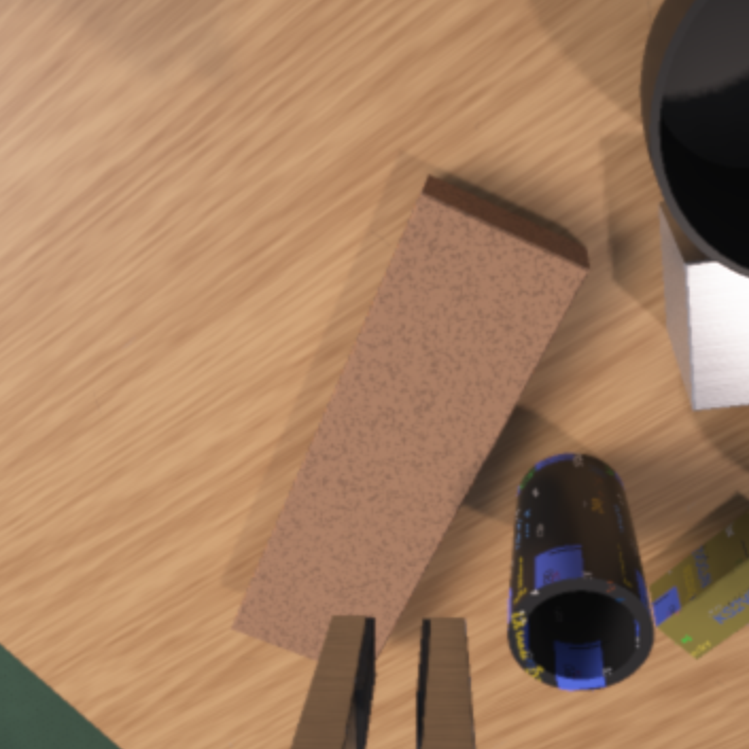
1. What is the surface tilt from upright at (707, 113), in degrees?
90
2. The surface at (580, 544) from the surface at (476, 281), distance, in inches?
3.5
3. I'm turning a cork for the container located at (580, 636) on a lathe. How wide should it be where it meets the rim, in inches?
1.4
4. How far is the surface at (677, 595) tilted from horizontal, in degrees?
89
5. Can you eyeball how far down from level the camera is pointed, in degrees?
63
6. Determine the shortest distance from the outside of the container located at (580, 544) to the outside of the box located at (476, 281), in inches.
0.8
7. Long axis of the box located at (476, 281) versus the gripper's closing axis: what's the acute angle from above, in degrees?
67
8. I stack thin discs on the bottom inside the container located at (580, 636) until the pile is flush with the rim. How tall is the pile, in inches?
2.9
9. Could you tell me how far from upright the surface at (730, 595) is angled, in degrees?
90
